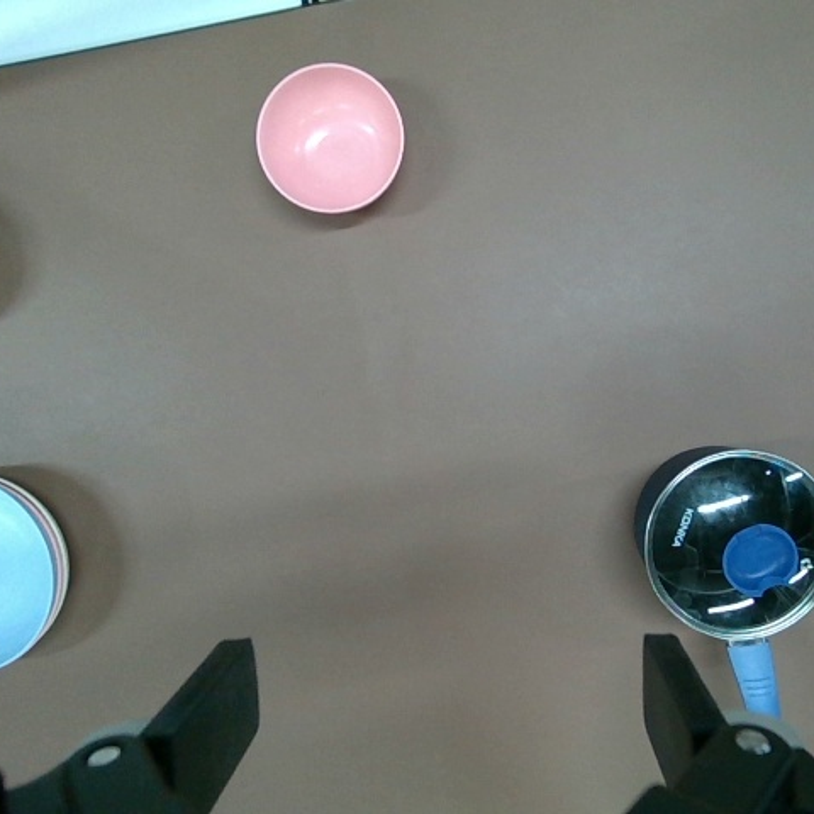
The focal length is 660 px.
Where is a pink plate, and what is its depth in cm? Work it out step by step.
Position in the image: (329, 126)
Endpoints: (329, 63), (329, 212)
Size in the image = 212 - 63 = 149 px
Actual size ~ 13.5 cm
Depth = focal length * actual size / size in the image = 660 * 13.5 / 149 = 59.8 cm
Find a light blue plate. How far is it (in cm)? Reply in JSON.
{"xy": [2, 575], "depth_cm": 65.5}
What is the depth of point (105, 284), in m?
0.666
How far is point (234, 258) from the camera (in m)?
0.662
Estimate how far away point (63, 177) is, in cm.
66.1
